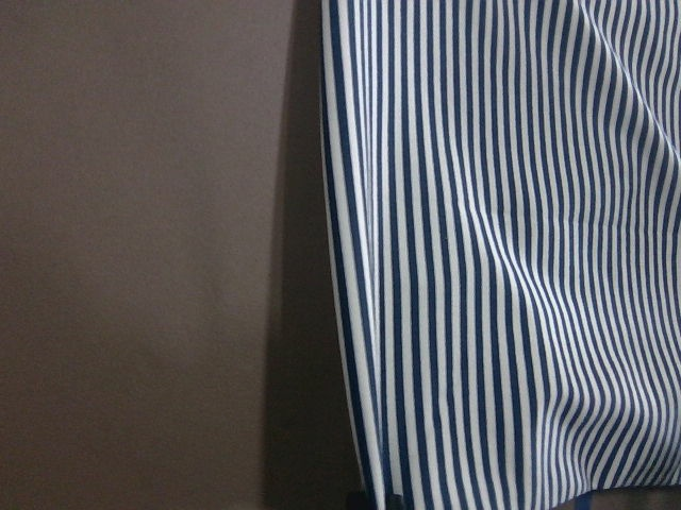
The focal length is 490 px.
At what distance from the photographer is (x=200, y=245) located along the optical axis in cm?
15.8

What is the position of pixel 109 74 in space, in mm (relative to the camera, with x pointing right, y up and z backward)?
(-71, 56, -151)

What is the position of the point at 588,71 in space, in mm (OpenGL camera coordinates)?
(115, 87, -230)

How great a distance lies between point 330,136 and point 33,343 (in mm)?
110

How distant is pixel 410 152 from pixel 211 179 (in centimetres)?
7.7

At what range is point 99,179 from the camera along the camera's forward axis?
148 millimetres

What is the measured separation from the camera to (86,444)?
0.464 ft

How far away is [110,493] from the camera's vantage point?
143mm

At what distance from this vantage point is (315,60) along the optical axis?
0.179 m

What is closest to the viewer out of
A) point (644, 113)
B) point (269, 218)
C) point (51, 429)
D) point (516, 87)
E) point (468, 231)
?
point (51, 429)

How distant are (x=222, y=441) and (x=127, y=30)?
133mm

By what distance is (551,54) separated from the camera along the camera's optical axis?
0.225m

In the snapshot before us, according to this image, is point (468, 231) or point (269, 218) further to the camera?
point (468, 231)

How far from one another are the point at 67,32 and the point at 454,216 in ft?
0.474

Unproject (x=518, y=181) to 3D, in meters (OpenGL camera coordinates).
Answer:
(0.076, 0.033, -0.212)

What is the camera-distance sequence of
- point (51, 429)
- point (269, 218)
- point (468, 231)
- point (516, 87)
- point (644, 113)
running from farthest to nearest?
point (644, 113), point (516, 87), point (468, 231), point (269, 218), point (51, 429)

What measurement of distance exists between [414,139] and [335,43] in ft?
0.153

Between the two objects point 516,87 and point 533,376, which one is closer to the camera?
point 533,376

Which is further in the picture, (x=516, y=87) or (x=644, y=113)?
(x=644, y=113)

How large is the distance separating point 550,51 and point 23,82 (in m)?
0.209

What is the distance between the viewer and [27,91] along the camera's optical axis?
0.468 feet

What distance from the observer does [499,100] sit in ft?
0.701

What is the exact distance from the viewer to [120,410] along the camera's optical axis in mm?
146
